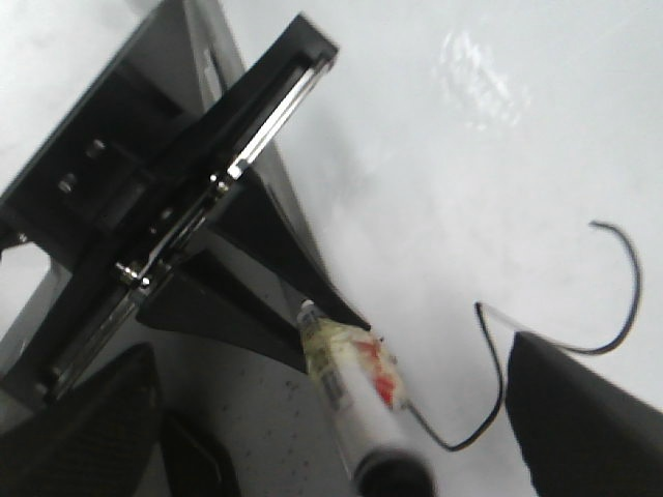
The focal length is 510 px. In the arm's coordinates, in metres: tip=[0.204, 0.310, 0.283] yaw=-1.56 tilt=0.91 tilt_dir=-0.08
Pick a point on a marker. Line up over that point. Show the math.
Marker: pixel (357, 399)
Where the gripper would land: (334, 387)
Error right in the image ≈ 0.005 m
Error up in the image ≈ -0.004 m
Image right, in the arm's axes = (cos(yaw), sin(yaw)) = (cos(-1.56), sin(-1.56)) = (0.011, -1.000)
Image up, in the arm's axes = (-sin(yaw), cos(yaw)) = (1.000, 0.011)
Move = error right × image right + error up × image up = 0.005 × (0.011, -1.000) + (-0.004) × (1.000, 0.011) = (-0.004, -0.005) m
Goal = tip + move = (0.204, 0.310) + (-0.004, -0.005) = (0.200, 0.305) m
Distance to move = √((-0.004)² + (-0.005)²) = 0.006 m
Lined up to begin with (within 0.02 m)? 0.006 < 0.02, so yes
